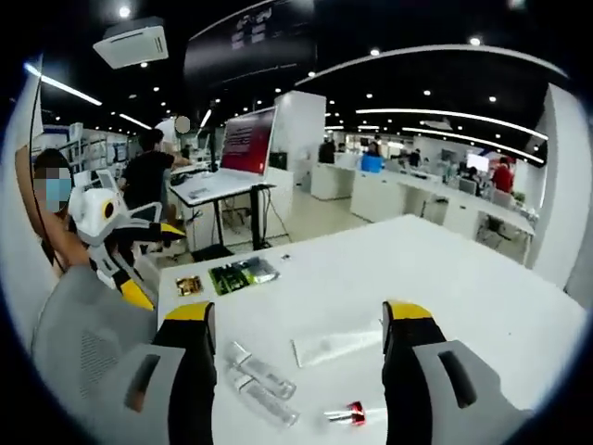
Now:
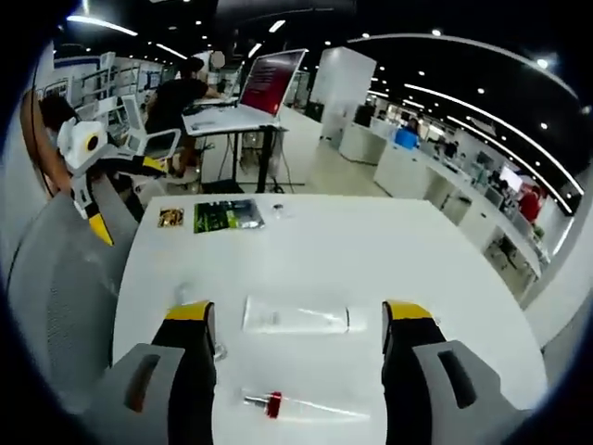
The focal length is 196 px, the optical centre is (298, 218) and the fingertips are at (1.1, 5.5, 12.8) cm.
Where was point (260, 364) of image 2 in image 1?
[327, 387]
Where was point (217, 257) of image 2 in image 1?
[250, 312]
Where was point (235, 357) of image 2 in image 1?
[304, 389]
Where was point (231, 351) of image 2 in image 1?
[297, 386]
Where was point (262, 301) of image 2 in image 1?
[306, 339]
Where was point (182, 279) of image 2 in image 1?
[226, 339]
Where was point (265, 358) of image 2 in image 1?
[329, 381]
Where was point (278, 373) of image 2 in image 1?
[345, 389]
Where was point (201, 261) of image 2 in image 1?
[237, 319]
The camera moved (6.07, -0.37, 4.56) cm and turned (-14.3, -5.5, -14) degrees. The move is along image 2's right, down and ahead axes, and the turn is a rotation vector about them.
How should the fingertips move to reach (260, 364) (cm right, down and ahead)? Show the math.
In image 1: (327, 387)
Lens distortion: too large to triangulate
Depth by eye ≈ 20.8 cm
Right of the camera ≈ -5.1 cm
Down from the camera ≈ 19.8 cm
Offset = (right, down, depth) − fingertips = (-5.1, 19.8, 20.8) − (1.1, 5.5, 12.8) = (-6.2, 14.3, 8.0) cm
Would the fingertips close on that exact spot? no
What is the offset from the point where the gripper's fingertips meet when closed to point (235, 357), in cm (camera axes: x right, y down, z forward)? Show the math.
In image 1: (304, 389)
Lens distortion: too large to triangulate
Depth by eye ≈ 20.7 cm
Right of the camera ≈ -8.5 cm
Down from the camera ≈ 18.8 cm
Offset = (right, down, depth) − fingertips = (-8.5, 18.8, 20.7) − (1.1, 5.5, 12.8) = (-9.6, 13.3, 7.9) cm
Would the fingertips close on that exact spot? no
